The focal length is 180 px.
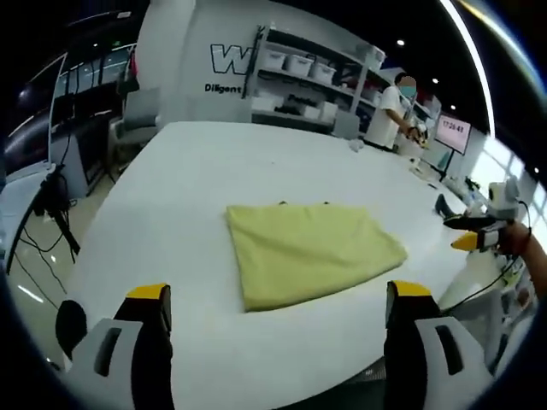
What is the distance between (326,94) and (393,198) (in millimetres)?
2808

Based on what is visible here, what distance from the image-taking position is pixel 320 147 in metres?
0.910

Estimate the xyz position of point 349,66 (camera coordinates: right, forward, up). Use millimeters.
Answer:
(1224, 2209, 2340)

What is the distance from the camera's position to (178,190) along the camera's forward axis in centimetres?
38.1

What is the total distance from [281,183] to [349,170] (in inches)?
14.69

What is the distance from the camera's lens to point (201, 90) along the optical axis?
2.022m

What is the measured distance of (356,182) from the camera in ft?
2.071

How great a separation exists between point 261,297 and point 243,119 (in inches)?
45.69

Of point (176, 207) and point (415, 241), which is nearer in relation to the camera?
point (176, 207)

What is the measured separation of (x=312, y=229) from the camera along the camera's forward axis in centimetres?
36.3

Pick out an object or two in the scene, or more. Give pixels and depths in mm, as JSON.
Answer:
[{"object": "seemingly folded yellow garment", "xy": [309, 250], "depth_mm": 315}]

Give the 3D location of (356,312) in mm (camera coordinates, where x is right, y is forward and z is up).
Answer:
(123, 226, -167)

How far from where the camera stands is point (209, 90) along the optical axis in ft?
6.793

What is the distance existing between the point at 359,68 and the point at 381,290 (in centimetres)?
315.2

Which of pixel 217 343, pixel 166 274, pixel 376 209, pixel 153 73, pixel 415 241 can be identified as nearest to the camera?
pixel 217 343

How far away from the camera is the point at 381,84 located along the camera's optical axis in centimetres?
231.2

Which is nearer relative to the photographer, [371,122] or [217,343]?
[217,343]

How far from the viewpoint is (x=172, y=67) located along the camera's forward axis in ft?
4.957
